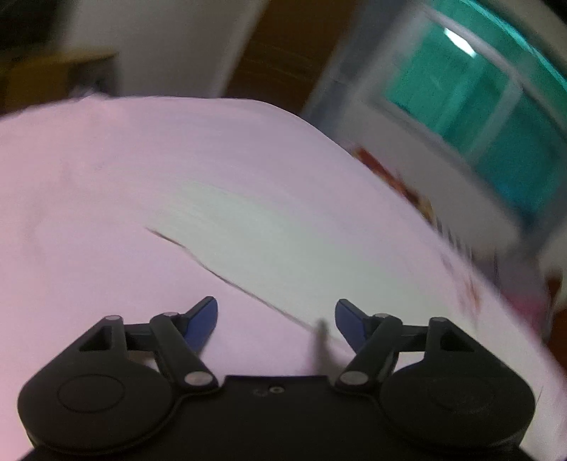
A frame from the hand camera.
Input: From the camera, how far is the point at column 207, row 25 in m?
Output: 1.499
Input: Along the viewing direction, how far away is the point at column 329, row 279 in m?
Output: 0.210
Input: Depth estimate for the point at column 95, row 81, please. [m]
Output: 1.081
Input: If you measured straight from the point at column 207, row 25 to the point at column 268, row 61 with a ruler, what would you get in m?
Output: 0.601
